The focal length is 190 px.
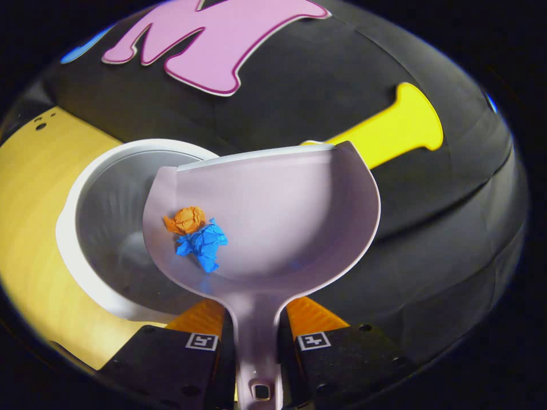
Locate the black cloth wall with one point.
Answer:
(286,102)

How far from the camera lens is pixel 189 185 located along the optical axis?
0.182m

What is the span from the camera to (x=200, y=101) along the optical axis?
24.4 centimetres

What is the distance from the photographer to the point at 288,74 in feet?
0.655

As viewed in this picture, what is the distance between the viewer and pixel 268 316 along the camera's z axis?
9.1 cm

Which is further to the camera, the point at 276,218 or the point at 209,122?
the point at 209,122

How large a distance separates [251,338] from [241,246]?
9.4 cm

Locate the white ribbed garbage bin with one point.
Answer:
[109, 228]

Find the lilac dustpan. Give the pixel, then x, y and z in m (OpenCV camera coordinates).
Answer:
(280,210), at (0.007, 0.006, 0.169)

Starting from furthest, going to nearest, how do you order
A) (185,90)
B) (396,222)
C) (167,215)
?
(396,222), (185,90), (167,215)

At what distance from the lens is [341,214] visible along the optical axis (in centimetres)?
15.5

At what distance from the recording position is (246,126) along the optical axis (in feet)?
0.922

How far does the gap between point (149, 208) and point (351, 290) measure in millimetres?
563

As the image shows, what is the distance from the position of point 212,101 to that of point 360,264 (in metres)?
0.567

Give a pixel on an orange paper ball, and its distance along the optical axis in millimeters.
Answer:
(184, 219), 157 millimeters

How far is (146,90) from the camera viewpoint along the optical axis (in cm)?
20.9

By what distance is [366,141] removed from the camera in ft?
0.849

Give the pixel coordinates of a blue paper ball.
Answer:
(200, 244)

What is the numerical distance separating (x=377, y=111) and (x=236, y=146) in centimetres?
25.9

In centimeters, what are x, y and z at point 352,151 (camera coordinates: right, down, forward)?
(8.0, -6.0, 16.4)

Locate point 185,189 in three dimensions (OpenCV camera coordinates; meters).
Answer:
(-0.095, -0.019, 0.181)
